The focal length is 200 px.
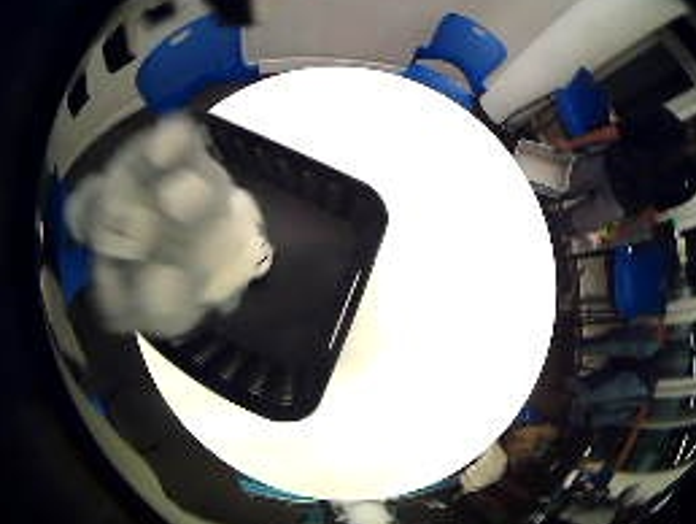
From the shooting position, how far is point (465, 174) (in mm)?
401

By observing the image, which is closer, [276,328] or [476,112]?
[276,328]

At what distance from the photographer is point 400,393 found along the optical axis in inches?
13.16

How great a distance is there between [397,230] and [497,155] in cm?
42.0

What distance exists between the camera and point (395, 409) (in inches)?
12.96

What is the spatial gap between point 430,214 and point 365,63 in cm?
172.6

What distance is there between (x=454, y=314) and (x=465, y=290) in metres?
0.056

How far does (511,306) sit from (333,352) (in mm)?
431

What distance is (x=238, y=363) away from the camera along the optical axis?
27.4cm

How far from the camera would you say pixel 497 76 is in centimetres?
95.5

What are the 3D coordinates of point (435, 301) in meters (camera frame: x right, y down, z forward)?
(0.164, 0.079, 0.360)

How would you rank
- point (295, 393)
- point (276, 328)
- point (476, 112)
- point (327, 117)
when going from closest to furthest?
1. point (295, 393)
2. point (276, 328)
3. point (327, 117)
4. point (476, 112)

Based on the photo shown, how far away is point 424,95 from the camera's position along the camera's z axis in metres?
0.417

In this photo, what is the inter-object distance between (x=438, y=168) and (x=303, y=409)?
491 mm

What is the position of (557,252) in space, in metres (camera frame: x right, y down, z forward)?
(2.114, -0.030, 1.349)

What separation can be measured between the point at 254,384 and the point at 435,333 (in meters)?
0.311

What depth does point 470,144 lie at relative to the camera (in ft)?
1.360

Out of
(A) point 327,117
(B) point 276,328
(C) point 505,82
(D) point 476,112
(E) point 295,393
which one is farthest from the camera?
(D) point 476,112

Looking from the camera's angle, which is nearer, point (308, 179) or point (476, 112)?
point (308, 179)

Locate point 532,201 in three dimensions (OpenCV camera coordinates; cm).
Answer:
(54.9, -17.6, 42.1)

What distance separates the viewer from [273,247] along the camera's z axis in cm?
33.4

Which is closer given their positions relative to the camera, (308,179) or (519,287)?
(308,179)

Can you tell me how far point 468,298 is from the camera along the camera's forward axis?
0.367 metres
